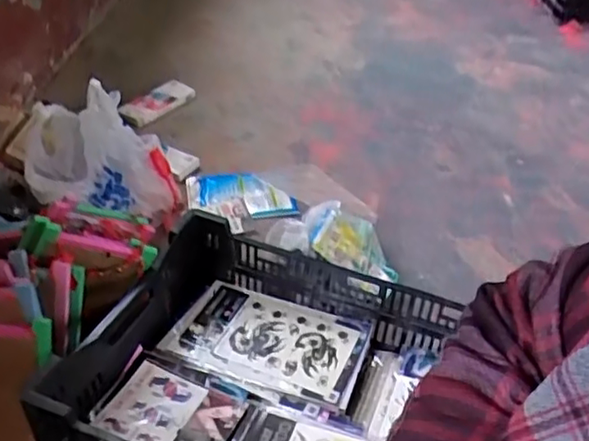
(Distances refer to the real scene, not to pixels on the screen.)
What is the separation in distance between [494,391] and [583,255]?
8.7cm

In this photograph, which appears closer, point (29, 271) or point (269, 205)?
point (29, 271)

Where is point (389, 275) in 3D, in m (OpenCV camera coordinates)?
(0.171, 0.099, 1.115)

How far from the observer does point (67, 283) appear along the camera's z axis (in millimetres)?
865

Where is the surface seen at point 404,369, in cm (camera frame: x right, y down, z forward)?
(16.7, 22.7, 94.1)

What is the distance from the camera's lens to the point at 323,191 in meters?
1.280

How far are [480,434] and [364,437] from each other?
0.573 m

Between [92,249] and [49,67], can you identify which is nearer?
[92,249]

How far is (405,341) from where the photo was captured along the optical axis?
100.1cm

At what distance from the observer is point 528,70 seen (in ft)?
6.310

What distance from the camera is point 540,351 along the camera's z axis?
0.314 metres

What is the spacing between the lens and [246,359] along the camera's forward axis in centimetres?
94.5

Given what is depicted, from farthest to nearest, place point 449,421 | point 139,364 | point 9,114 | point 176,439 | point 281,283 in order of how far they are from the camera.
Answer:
1. point 9,114
2. point 281,283
3. point 139,364
4. point 176,439
5. point 449,421

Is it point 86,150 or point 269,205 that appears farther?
point 269,205

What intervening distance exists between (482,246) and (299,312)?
20.26 inches

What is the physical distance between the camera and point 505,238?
1.358m

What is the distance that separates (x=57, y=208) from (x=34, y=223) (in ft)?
0.126

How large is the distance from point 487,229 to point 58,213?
2.870ft

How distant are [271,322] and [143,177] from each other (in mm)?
475

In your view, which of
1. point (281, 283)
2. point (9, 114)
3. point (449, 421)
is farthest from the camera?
point (9, 114)

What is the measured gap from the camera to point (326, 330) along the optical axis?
3.240 feet

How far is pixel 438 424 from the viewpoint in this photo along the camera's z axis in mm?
313

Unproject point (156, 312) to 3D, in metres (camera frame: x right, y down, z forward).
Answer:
(-0.211, 0.141, 0.969)
